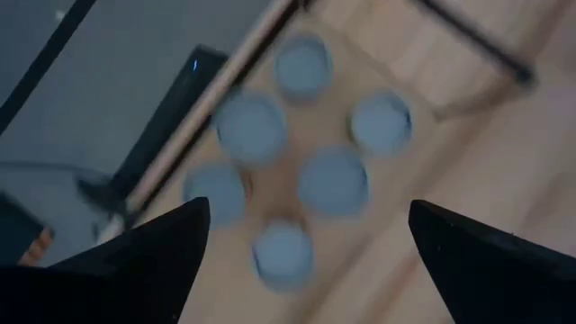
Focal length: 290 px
Okay, how far behind the point at [325, 62] does the point at [344, 244] sit? Use a full sentence. The front-to-back separation from the point at [325, 62] back to the point at [344, 244] is 3.2in.
Which would the camera see as farther away: the point at [52, 112] or the point at [352, 56]? Use a full sentence. In terms of distance to the camera, between the point at [52, 112] and the point at [352, 56] the larger belongs to the point at [52, 112].
How far away does the point at [54, 26] sit from the point where this was shot? Use a full sentence. In camera coordinates, the point at [54, 26] has a depth of 49.8in.
Say the depth of the point at [444, 294]. Use a full sentence. The point at [444, 294] is at a depth of 3.5in.
From the camera, how far is the point at [114, 78]? Use a full sentence. The estimated depth of the point at [114, 78] from the camera is 49.5in.
Please estimate how far the point at [52, 112] lies from the point at [352, 56]. Use a full sentence. The straight-line distance between the point at [52, 112] and the point at [352, 56] is 56.6in.
